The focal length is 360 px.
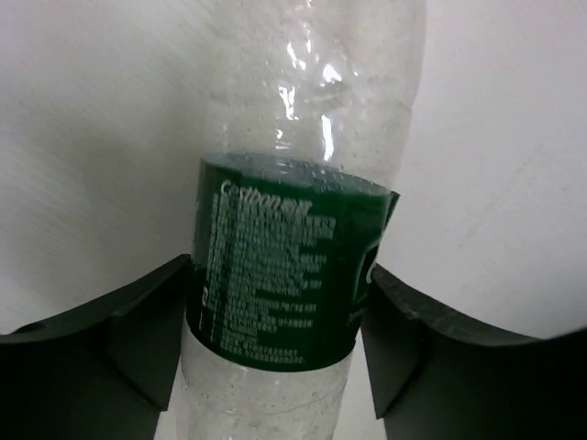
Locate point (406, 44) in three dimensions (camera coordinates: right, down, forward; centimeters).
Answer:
(4.8, -7.2, 14.4)

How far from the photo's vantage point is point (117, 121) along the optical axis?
0.437 feet

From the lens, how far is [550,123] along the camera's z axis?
0.565ft

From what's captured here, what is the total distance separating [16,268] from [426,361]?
0.158 meters

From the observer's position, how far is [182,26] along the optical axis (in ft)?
0.410

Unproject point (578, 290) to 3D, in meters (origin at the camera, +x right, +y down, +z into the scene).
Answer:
(0.183, 0.042, 0.223)

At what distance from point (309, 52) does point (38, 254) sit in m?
0.134

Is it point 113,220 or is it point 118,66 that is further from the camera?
point 113,220

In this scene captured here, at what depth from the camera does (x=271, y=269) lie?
0.304 feet

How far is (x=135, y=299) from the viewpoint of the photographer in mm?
95

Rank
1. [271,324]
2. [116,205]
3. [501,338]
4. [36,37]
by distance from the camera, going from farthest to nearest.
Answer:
[116,205], [36,37], [271,324], [501,338]

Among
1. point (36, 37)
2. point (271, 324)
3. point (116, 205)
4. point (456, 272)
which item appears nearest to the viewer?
point (271, 324)

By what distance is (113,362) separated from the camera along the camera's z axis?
3.09 inches

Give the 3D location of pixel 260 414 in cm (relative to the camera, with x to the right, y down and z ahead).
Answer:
(-0.8, 5.9, 11.0)

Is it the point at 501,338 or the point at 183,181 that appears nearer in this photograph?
the point at 501,338

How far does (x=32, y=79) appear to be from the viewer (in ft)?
0.402

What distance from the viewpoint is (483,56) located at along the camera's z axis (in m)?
0.153

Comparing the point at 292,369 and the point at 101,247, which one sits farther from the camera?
the point at 101,247

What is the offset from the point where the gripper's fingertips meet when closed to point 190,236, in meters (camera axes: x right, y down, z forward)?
(-0.036, -0.011, 0.007)

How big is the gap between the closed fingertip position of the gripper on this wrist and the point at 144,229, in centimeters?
5.6

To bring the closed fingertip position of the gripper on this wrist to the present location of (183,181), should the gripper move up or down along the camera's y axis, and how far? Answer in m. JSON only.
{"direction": "up", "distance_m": 0.034}

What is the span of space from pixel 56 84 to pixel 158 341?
0.095 metres

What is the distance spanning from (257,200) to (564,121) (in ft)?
0.563

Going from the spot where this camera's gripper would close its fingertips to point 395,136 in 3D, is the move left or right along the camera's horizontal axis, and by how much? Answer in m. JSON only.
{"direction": "right", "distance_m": 0.053}

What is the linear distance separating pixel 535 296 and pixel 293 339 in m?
0.191

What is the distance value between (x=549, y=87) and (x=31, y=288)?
0.811 feet

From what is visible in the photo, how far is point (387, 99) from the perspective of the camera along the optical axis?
5.89 inches
